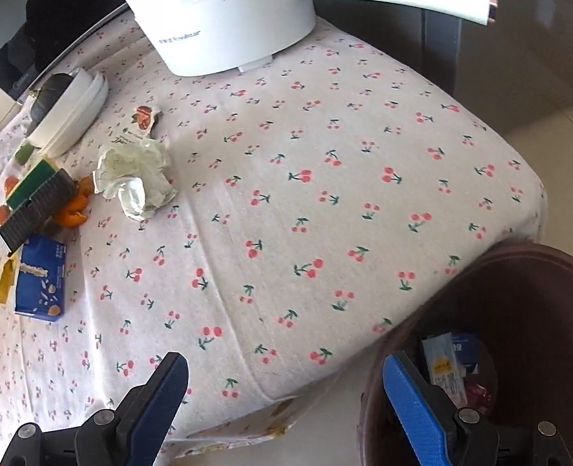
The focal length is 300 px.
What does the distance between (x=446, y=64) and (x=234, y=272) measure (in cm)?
39.2

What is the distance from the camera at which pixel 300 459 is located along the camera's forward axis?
1.249 feet

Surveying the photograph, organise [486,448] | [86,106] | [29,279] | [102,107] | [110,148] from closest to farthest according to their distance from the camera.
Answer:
[486,448]
[110,148]
[29,279]
[86,106]
[102,107]

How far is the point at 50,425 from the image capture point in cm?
18.9

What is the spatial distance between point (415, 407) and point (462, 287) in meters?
0.14

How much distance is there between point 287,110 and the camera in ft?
0.86

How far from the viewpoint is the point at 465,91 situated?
1.151 ft

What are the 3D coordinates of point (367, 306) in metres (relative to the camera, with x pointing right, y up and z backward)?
(0.047, -0.041, -0.162)

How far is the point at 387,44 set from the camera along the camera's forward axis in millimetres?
422

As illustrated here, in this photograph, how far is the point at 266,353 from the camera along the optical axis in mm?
163

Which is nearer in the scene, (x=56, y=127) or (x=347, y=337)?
(x=347, y=337)

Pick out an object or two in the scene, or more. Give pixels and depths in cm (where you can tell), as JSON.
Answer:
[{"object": "blue box", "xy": [42, 277], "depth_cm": 23.4}, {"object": "worktop", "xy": [333, 207], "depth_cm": 20.0}, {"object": "white pot", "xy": [226, 17]}, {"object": "crumpled tissue", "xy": [136, 177], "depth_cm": 21.1}]

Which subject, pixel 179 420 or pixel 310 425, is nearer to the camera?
pixel 179 420

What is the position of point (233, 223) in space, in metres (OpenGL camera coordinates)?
(-0.038, 0.007, -0.215)

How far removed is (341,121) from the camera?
0.789 ft

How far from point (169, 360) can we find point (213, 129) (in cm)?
23.9

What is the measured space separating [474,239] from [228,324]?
0.540 feet

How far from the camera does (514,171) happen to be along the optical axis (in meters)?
0.18
